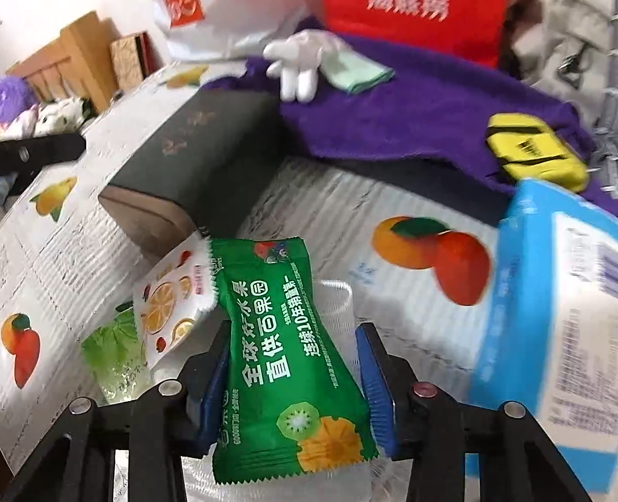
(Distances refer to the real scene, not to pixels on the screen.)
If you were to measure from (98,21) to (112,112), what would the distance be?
1.873 feet

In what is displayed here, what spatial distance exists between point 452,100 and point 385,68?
8.3 cm

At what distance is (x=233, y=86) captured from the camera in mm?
263

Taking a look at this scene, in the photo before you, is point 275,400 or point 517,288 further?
point 517,288

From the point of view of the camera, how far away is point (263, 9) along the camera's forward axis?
11.89 inches

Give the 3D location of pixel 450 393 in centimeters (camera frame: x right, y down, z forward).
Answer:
(7.7, 7.7, 14.3)

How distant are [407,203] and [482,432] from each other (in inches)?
6.76

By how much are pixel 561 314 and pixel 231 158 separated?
7.53 inches

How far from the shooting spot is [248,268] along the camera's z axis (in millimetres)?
135

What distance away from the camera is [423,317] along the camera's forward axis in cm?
16.8

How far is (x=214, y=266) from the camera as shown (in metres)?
0.135

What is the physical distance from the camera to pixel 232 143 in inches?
6.88

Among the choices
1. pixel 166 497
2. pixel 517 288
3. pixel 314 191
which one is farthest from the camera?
pixel 314 191

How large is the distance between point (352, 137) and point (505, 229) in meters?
0.119

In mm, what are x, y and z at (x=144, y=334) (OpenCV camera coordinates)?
(-83, 42, 136)

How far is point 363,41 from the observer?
311 mm

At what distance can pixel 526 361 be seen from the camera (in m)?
0.095

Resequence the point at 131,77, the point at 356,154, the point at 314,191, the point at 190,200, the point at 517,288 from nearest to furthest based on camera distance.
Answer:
1. the point at 517,288
2. the point at 190,200
3. the point at 356,154
4. the point at 314,191
5. the point at 131,77

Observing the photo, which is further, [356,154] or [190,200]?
[356,154]

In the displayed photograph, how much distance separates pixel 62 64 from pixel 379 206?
47.77 inches

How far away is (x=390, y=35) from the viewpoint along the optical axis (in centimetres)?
30.1

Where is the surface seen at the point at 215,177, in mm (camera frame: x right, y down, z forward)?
(-53, -41, 166)

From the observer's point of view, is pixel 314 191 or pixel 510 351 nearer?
pixel 510 351
